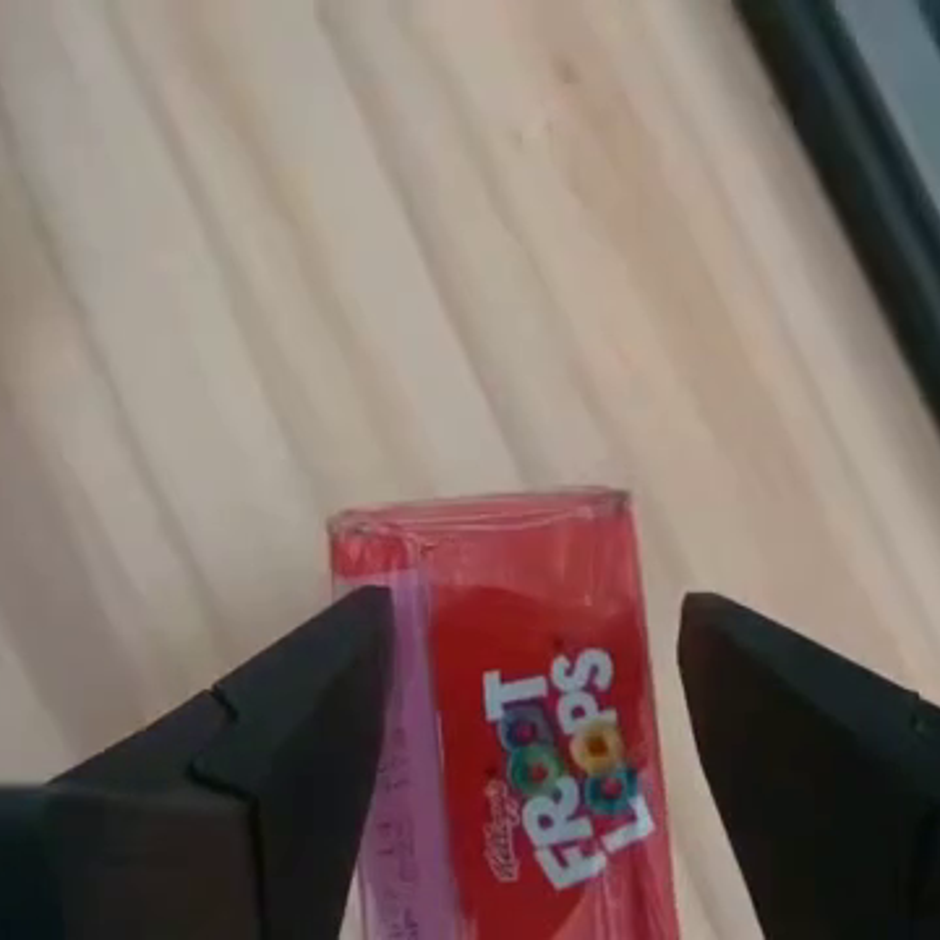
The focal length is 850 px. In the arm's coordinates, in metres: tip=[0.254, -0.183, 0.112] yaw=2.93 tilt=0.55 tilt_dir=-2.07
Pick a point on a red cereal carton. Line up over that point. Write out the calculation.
Red cereal carton: at (518, 849)
Spot straight below the gripper: (551, 620)
Error right in the picture ≈ -0.005 m
Error up in the picture ≈ -0.029 m
Picture right, in the arm's axes = (cos(yaw), sin(yaw)) = (cos(2.93), sin(2.93)) = (-0.978, 0.210)
Picture up, in the arm's axes = (-sin(yaw), cos(yaw)) = (-0.210, -0.978)
Move = error right × picture right + error up × picture up = -0.005 × (-0.978, 0.210) + (-0.029) × (-0.210, -0.978) = (0.011, 0.027) m
New position = tip + move = (0.254, -0.183) + (0.011, 0.027) = (0.265, -0.156) m
Distance to move = √(0.011² + 0.027²) = 0.029 m
Lined up before moving (within 0.02 m)? 0.029 ≥ 0.02, so no
